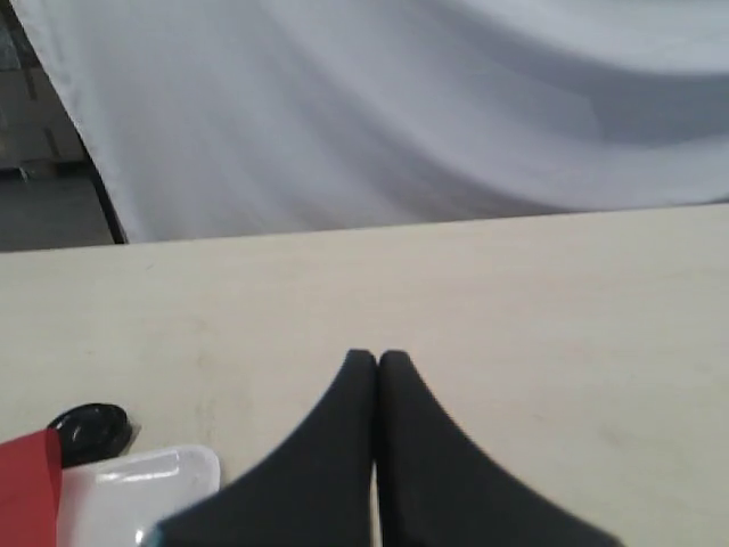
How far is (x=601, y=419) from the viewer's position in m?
0.384

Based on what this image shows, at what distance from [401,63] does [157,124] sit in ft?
1.671

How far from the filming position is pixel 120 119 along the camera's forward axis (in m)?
1.154

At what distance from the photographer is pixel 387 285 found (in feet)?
1.891

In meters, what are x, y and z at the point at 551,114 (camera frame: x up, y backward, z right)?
(0.264, -1.096, 0.366)

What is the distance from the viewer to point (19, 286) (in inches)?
26.55

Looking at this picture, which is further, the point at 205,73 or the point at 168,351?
the point at 205,73

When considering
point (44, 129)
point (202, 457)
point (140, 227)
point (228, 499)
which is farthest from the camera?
point (44, 129)

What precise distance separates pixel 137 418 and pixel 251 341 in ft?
0.376

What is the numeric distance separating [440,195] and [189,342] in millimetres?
759

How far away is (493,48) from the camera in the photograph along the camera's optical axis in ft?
3.416

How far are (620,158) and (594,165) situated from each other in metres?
0.050

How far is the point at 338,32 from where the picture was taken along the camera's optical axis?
3.415 ft

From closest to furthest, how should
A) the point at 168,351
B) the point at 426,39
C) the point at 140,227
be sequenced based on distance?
the point at 168,351
the point at 426,39
the point at 140,227

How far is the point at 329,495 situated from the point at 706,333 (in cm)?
47.8

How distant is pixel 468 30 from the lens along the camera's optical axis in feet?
3.371

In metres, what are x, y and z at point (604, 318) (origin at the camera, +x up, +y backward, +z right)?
(-0.058, -0.484, 0.207)

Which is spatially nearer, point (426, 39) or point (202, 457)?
point (202, 457)

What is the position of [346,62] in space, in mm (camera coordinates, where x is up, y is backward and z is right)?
(357, -1067, -31)

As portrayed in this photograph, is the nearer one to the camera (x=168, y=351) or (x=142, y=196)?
(x=168, y=351)

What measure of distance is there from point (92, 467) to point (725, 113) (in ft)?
3.886

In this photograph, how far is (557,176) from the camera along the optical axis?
1150 mm

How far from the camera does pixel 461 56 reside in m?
1.052
